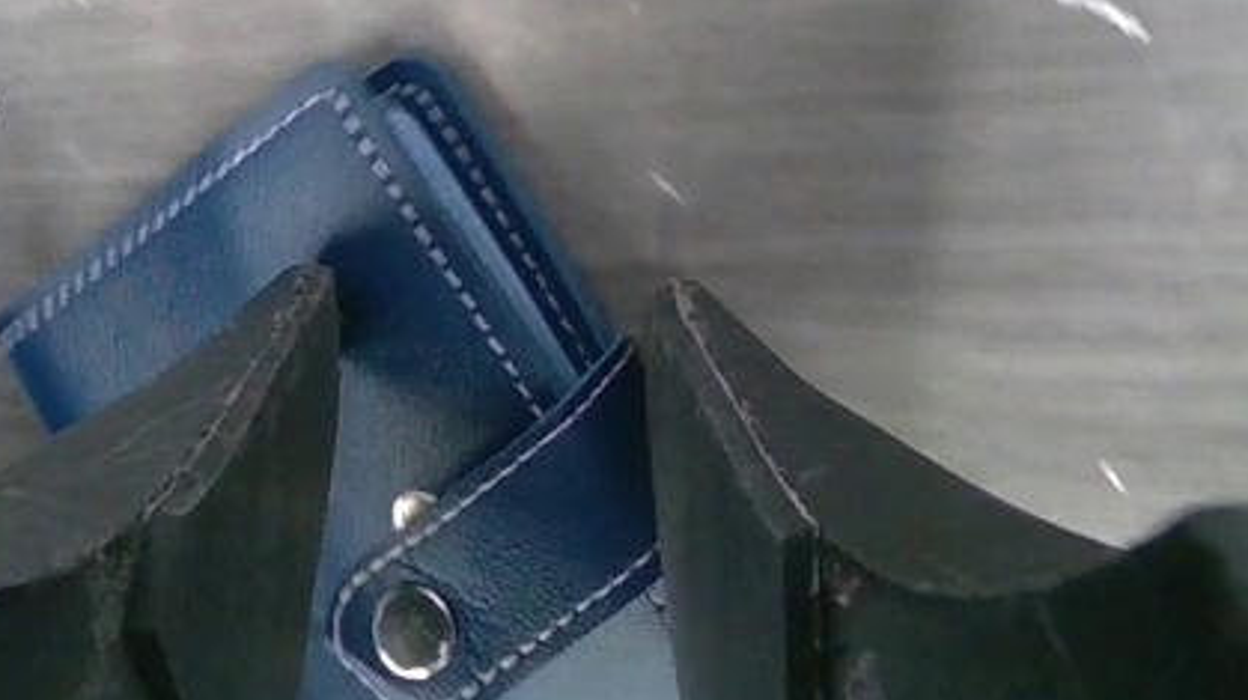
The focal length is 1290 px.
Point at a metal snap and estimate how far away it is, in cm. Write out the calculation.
Location: (409, 621)
Edge pixels: (414, 585), (414, 680)
Apparent span = 680 - 585 = 95 px
Actual span ~ 1.1 cm
Depth = focal length * actual span / apparent span = 1290 * 1.1 / 95 = 14.9 cm
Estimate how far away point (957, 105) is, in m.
0.133
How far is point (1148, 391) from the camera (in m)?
0.134
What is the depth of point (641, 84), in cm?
14.5
